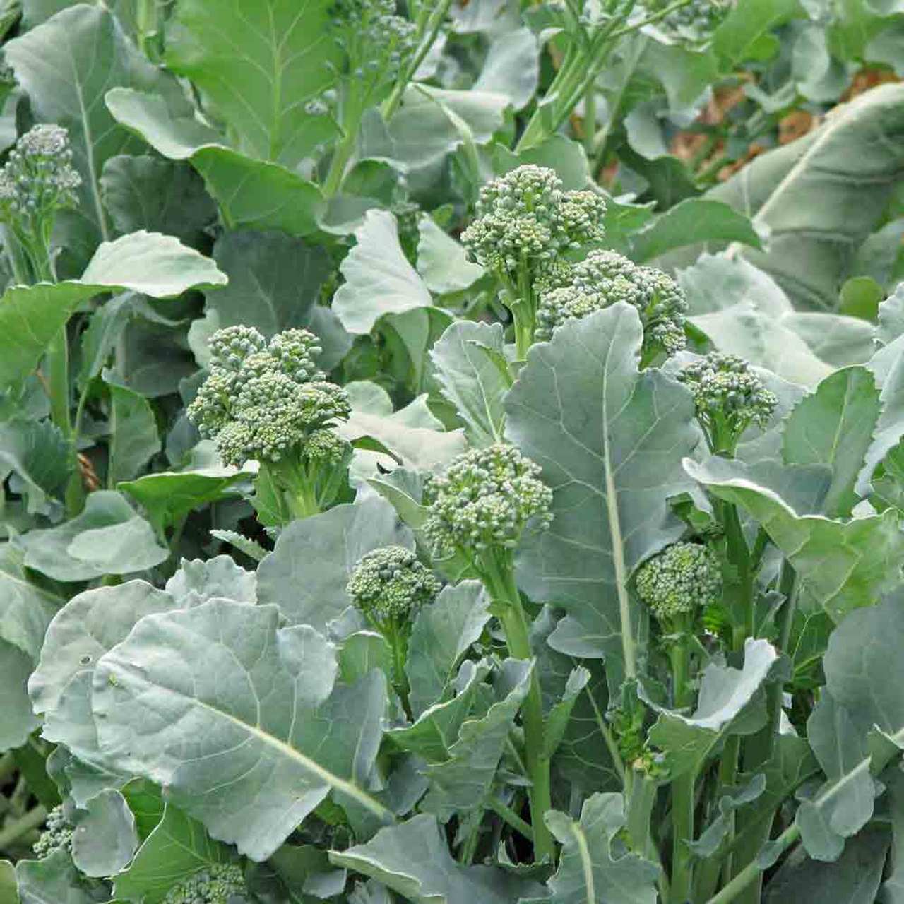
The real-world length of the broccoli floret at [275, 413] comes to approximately 0.092 m.
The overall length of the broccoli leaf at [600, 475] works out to 0.163 m.
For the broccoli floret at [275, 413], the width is 0.059 m.
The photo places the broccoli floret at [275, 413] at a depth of 0.958 m.
